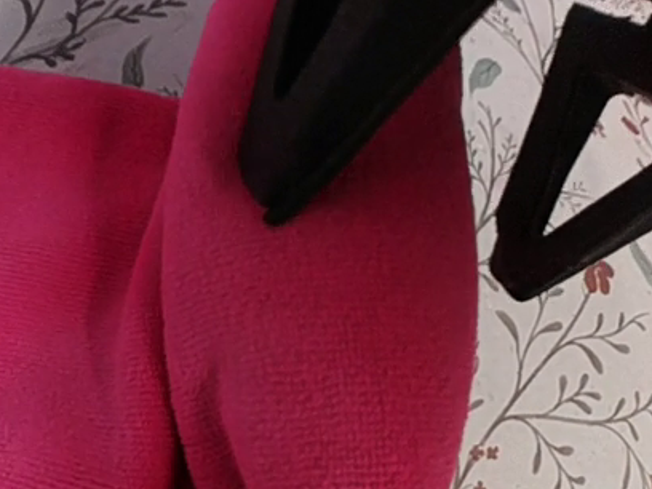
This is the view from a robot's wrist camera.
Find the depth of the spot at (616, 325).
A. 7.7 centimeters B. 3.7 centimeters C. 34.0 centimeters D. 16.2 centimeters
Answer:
D
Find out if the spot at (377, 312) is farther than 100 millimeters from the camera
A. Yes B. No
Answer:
B
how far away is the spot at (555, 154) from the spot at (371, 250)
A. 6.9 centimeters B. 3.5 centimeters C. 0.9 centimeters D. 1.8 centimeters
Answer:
A
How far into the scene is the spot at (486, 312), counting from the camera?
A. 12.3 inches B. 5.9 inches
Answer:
B
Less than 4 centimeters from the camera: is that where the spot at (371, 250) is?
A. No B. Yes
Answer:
A
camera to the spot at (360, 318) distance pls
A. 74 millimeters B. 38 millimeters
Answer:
A
